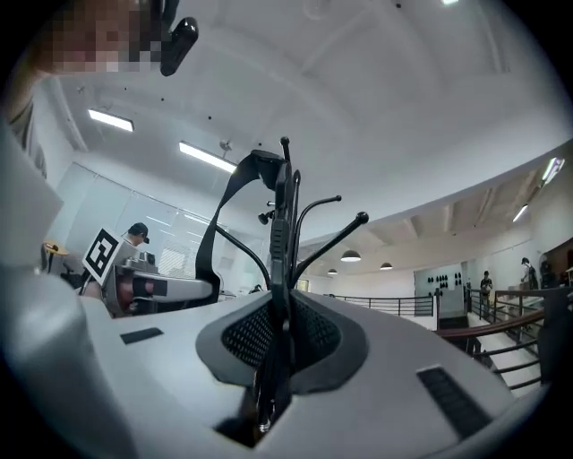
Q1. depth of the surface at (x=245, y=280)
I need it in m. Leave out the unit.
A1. 2.885

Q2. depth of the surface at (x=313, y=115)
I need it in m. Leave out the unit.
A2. 1.784

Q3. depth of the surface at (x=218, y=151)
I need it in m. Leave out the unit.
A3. 2.465

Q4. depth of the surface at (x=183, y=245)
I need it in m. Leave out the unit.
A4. 2.240

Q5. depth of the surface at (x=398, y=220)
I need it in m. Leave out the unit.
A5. 1.269

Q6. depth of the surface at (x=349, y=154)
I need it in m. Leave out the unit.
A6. 2.057

